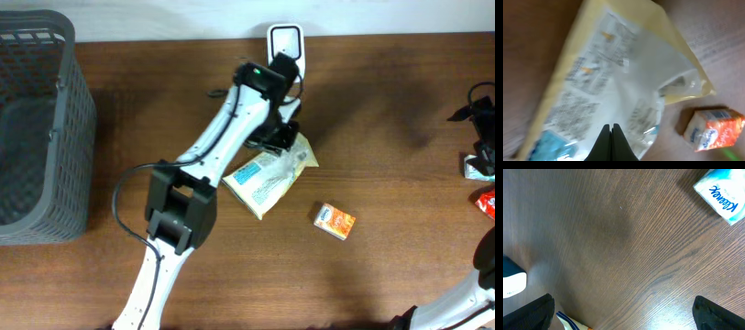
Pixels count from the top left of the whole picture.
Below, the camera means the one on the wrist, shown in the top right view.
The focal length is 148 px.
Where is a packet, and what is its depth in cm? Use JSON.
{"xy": [714, 129], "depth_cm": 19.0}
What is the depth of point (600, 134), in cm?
7.7
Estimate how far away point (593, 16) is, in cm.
11.4
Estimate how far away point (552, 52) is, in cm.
12.7
